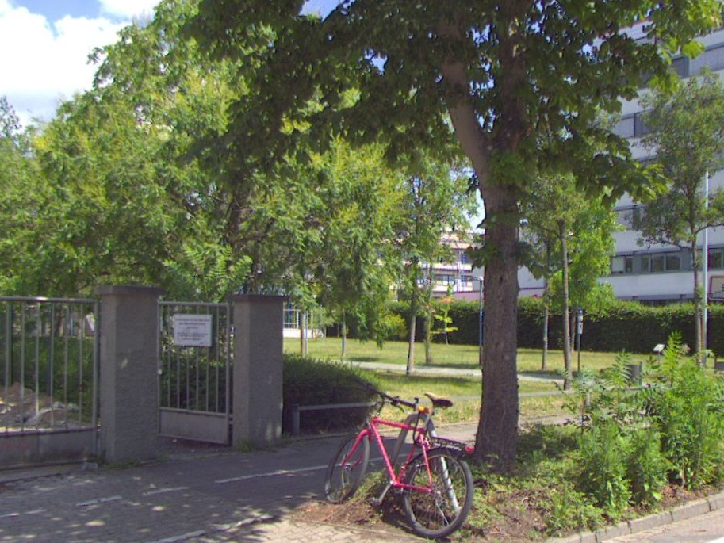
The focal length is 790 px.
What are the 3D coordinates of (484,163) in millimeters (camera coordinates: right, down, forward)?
(1076, -902, 6993)

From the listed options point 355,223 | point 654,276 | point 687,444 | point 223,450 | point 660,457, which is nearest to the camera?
point 660,457

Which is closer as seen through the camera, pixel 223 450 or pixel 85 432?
pixel 85 432

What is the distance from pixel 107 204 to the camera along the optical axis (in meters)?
12.8

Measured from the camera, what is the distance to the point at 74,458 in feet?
28.4

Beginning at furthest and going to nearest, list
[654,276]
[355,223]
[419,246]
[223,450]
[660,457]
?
1. [654,276]
2. [419,246]
3. [355,223]
4. [223,450]
5. [660,457]

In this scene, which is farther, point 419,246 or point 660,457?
point 419,246

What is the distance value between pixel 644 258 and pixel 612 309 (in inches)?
298

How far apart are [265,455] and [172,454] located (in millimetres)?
1132

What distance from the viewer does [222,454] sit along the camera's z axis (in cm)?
916

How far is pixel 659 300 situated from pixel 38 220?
49.1 metres

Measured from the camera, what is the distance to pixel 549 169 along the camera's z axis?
882 centimetres

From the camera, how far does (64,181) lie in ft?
53.7

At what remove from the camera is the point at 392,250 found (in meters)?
18.2

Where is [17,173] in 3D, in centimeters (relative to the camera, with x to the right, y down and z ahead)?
(-1018, -275, 2349)

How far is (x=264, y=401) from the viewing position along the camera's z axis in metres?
9.84

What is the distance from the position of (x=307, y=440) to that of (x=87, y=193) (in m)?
6.09

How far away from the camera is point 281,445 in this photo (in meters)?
9.88

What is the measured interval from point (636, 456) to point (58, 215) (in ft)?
34.8

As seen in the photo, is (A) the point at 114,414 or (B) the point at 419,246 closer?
(A) the point at 114,414

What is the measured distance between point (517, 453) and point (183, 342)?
17.2ft

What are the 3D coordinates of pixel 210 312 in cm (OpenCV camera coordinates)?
(-199, 53, 1028)

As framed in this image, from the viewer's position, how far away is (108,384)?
8696 mm
